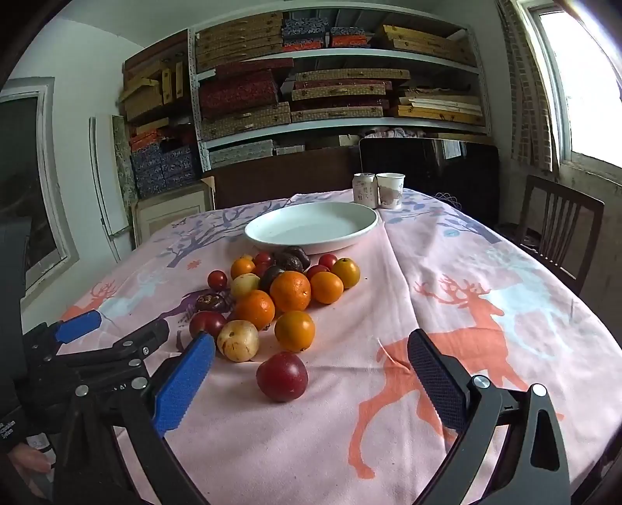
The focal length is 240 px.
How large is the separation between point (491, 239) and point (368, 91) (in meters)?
1.185

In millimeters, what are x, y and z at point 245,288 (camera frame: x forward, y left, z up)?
(285, 82, -29)

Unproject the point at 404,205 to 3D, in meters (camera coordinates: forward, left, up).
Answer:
(0.579, -0.238, 0.156)

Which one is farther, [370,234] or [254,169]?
[254,169]

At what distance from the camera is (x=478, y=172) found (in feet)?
3.790

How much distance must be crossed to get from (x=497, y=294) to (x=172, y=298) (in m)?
0.459

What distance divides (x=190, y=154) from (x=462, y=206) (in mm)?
1760

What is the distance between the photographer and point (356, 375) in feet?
0.591

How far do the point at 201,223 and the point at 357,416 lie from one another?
0.684 meters

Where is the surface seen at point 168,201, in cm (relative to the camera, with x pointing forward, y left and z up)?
(127.6, 90.6, 40.3)

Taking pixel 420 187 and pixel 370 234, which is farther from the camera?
pixel 420 187

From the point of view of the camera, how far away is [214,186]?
1.273 m

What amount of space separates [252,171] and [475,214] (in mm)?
1405

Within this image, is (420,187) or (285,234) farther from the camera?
(420,187)

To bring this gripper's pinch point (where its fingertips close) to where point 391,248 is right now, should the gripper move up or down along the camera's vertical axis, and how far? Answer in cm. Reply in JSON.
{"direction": "up", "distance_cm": 6.3}

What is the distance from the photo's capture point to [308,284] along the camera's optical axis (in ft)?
0.871

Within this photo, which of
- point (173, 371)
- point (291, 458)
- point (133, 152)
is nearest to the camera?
point (173, 371)

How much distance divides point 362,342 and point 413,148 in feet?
4.218

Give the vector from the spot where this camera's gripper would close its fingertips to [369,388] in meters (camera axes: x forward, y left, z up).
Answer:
(0.038, -0.043, -0.061)

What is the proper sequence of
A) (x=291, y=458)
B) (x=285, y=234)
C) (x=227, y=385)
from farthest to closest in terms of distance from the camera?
(x=285, y=234) → (x=227, y=385) → (x=291, y=458)

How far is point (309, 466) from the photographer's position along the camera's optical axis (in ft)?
0.371

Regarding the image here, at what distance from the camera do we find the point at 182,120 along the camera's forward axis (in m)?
1.448

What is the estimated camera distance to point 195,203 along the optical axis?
128.6 centimetres

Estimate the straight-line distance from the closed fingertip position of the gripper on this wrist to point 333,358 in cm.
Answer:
8.6

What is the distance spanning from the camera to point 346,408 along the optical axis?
0.152 m

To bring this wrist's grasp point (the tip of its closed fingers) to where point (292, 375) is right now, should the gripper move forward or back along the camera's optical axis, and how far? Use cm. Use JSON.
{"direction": "forward", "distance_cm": 3.0}

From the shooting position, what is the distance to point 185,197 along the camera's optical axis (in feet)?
4.188
